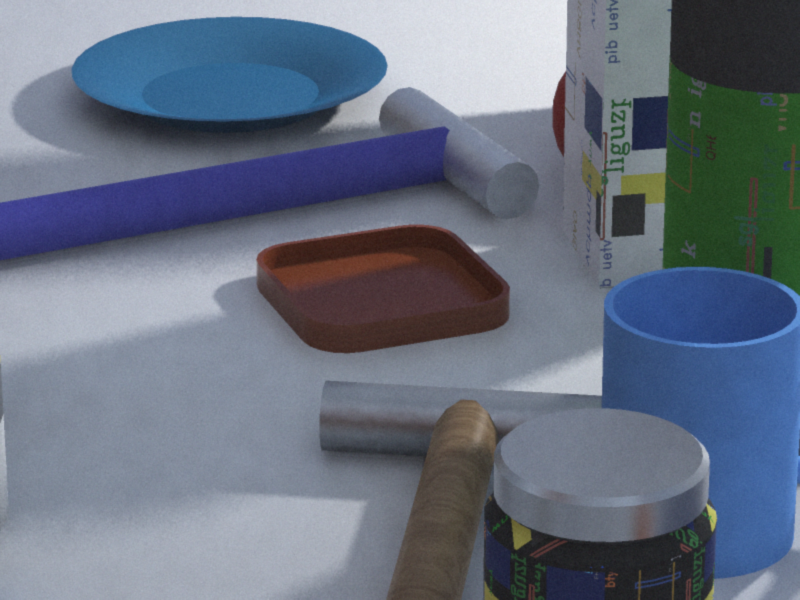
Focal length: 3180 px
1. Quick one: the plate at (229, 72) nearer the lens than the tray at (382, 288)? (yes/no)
No.
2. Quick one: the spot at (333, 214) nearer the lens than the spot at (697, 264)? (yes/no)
No.
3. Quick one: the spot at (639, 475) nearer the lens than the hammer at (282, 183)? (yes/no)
Yes.
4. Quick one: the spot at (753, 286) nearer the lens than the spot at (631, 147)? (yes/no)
Yes.
